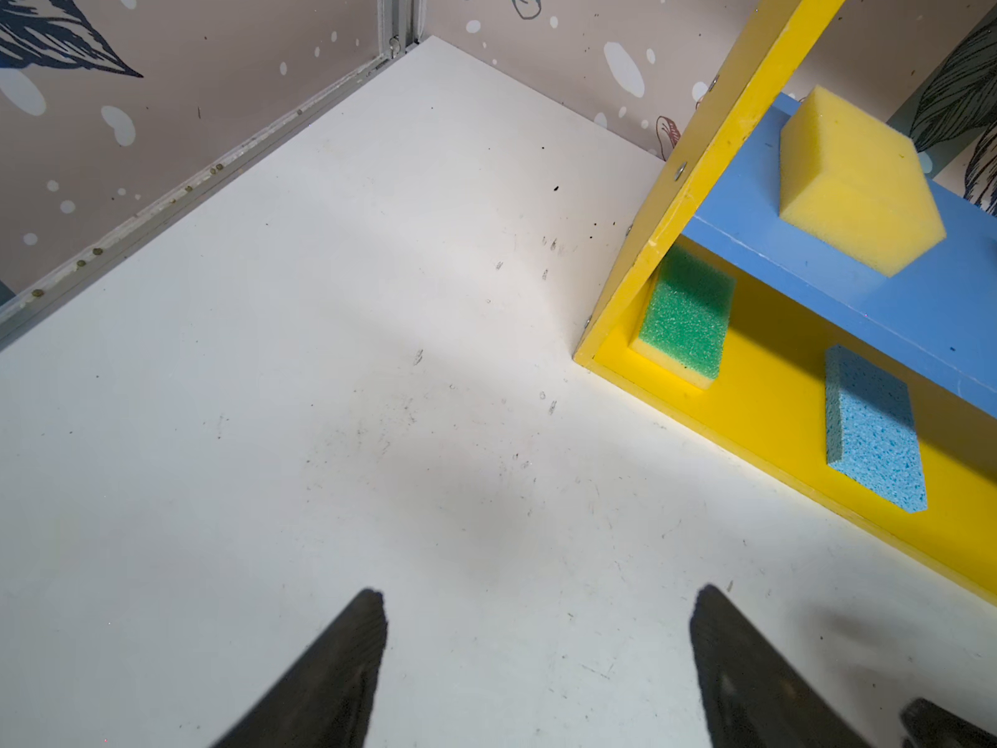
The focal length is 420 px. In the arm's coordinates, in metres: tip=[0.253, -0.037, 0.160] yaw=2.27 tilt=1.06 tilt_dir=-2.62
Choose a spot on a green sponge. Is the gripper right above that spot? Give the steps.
Green sponge: pixel (685, 323)
Where the gripper would land: (447, 630)
Error right in the image ≈ 0.160 m
Error up in the image ≈ 0.197 m
Image right, in the arm's axes = (cos(yaw), sin(yaw)) = (cos(2.27), sin(2.27)) = (-0.644, 0.765)
Image up, in the arm's axes = (-sin(yaw), cos(yaw)) = (-0.765, -0.644)
Move = error right × image right + error up × image up = 0.160 × (-0.644, 0.765) + 0.197 × (-0.765, -0.644) = (-0.254, -0.004) m
New position = tip + move = (0.253, -0.037) + (-0.254, -0.004) = (-0.001, -0.041) m
Length of the move = √((-0.254)² + (-0.004)²) = 0.254 m
Lined up (within 0.02 m)? 0.254 ≥ 0.02, so no
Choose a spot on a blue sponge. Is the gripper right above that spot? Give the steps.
Blue sponge: pixel (872, 447)
Where the gripper would land: (447, 630)
Error right in the image ≈ 0.317 m
Error up in the image ≈ 0.119 m
Image right, in the arm's axes = (cos(yaw), sin(yaw)) = (cos(2.27), sin(2.27)) = (-0.644, 0.765)
Image up, in the arm's axes = (-sin(yaw), cos(yaw)) = (-0.765, -0.644)
Move = error right × image right + error up × image up = 0.317 × (-0.644, 0.765) + 0.119 × (-0.765, -0.644) = (-0.295, 0.166) m
New position = tip + move = (0.253, -0.037) + (-0.295, 0.166) = (-0.042, 0.129) m
Length of the move = √((-0.295)² + 0.166²) = 0.338 m
Lined up (within 0.02 m)? 0.338 ≥ 0.02, so no
